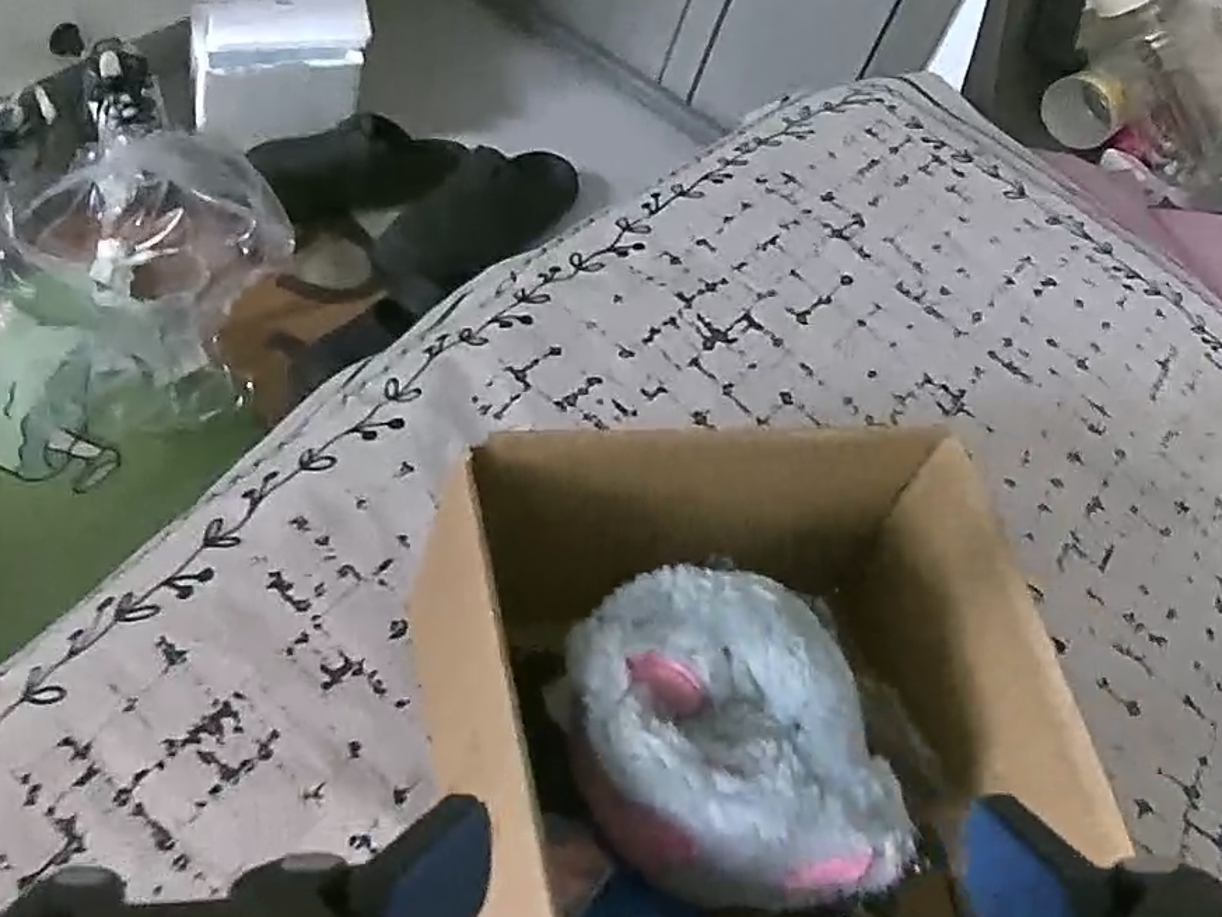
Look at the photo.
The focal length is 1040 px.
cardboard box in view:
yes
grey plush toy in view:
yes
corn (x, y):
no corn in this image
